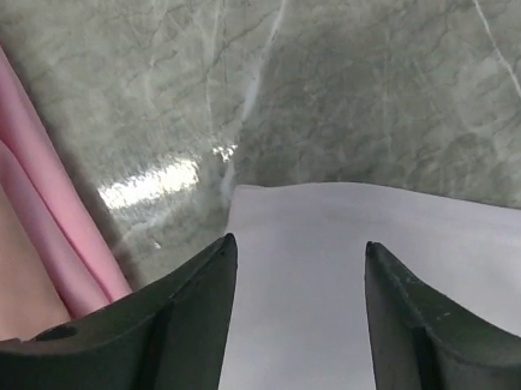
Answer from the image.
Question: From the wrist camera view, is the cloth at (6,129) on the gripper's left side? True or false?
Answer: true

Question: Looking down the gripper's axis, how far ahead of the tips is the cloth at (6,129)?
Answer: 0.05 metres

